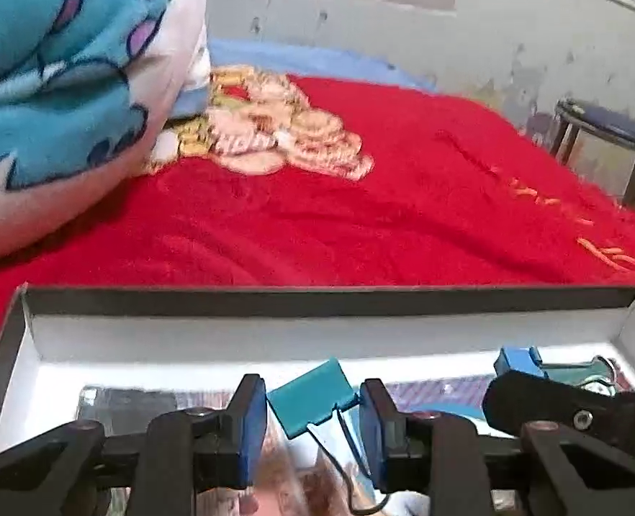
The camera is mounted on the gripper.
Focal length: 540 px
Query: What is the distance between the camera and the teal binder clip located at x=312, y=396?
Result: Roughly 15.0 cm from the viewpoint.
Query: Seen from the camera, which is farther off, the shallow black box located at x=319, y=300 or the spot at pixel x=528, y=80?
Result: My answer is the spot at pixel x=528, y=80.
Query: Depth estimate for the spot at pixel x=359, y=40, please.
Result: I'd estimate 113.0 cm.
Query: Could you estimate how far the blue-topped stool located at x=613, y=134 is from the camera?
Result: That's 104.7 cm.
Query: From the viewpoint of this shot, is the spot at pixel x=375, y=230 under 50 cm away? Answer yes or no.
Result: Yes
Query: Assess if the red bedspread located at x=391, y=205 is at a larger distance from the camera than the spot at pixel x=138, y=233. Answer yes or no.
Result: Yes
